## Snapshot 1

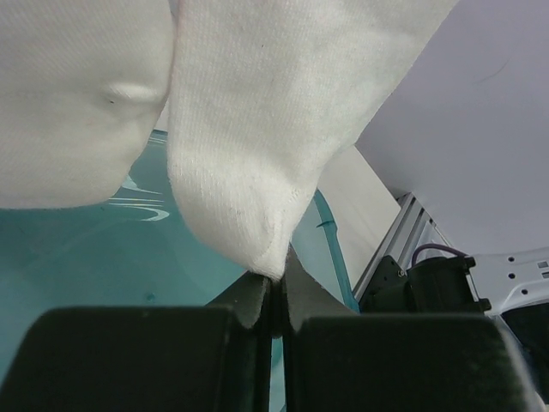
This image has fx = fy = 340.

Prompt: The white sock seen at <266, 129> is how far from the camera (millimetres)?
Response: 102 mm

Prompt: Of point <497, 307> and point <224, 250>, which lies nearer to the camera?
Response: point <224, 250>

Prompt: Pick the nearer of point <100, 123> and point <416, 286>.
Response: point <100, 123>

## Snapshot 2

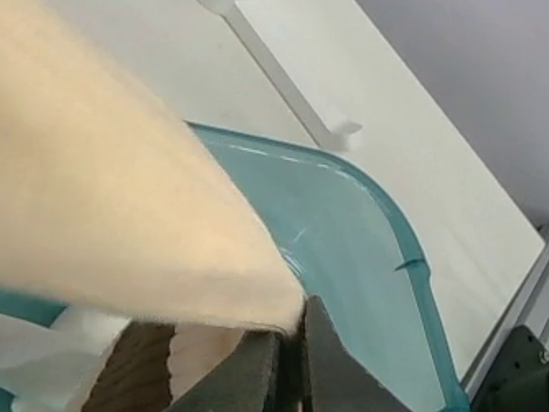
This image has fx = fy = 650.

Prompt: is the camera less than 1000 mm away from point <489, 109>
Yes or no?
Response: yes

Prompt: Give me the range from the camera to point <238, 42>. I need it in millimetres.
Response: 566 mm

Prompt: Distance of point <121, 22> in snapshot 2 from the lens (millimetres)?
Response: 501 mm

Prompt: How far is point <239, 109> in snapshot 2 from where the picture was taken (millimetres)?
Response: 527 mm

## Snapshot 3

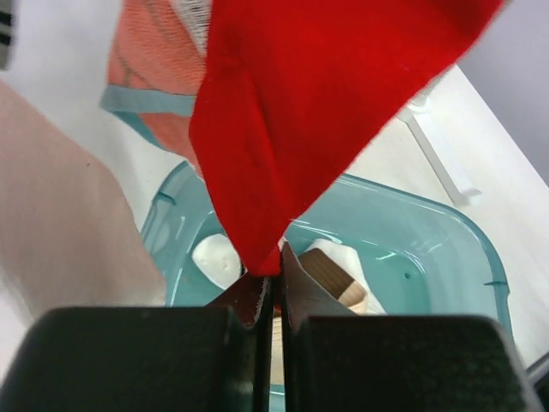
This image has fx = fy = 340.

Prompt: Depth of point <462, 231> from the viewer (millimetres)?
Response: 376 mm

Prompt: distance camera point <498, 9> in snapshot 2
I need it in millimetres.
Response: 676 mm

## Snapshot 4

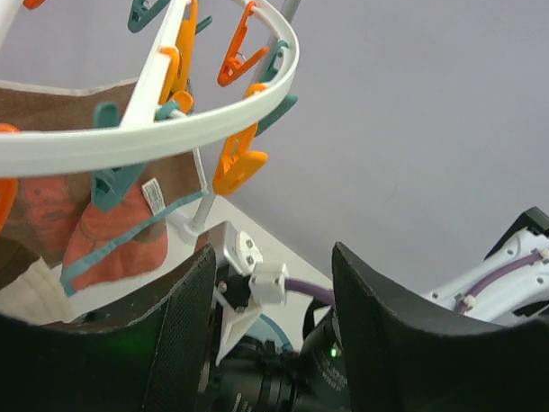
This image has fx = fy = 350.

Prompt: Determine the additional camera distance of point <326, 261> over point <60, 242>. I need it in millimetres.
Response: 527 mm

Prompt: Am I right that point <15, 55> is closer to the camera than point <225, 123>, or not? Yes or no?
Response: no

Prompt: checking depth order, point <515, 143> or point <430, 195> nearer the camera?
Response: point <515, 143>

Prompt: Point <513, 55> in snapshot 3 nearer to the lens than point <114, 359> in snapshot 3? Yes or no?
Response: no

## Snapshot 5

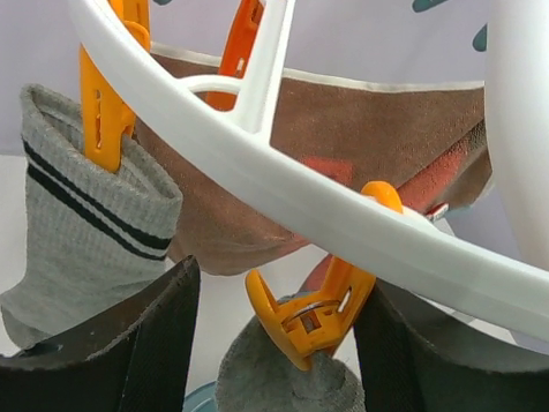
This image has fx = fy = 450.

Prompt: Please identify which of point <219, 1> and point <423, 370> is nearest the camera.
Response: point <423, 370>

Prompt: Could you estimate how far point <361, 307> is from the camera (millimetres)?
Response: 122 mm

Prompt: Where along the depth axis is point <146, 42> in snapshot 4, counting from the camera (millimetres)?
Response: 772 mm

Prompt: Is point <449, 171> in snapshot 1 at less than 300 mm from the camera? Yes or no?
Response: no

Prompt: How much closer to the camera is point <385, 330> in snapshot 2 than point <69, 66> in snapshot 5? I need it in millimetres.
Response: 96 mm

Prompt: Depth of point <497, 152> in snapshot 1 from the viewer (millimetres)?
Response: 579 mm

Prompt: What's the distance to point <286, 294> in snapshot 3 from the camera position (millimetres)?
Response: 90 mm

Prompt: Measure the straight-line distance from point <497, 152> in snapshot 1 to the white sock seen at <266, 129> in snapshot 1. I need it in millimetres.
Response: 616 mm

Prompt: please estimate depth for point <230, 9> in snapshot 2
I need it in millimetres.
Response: 564 mm

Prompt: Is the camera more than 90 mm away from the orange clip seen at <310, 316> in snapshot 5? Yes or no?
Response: yes

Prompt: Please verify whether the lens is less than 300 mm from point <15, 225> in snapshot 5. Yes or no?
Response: no

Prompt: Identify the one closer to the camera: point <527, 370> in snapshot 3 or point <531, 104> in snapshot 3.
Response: point <527, 370> in snapshot 3

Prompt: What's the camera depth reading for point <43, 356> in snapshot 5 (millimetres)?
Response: 71 mm

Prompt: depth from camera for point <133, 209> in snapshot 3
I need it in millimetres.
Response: 371 mm

